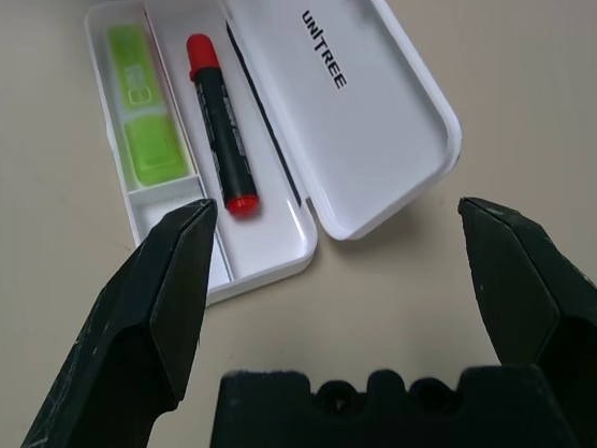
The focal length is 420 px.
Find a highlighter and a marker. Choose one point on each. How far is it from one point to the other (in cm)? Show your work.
Highlighter: at (142, 105), depth: about 23.1 cm
Marker: at (220, 125), depth: about 22.8 cm
Difference in the image plane: about 4.5 cm
Depth difference = 23.1 - 22.8 = 0.3 cm
Total distance = sqrt(difference in the image plane^2 + depth difference^2) = sqrt(4.5^2 + 0.3^2) = 4.5 cm
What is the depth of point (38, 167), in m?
0.215
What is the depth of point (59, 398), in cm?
6.5
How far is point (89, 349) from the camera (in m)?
0.071
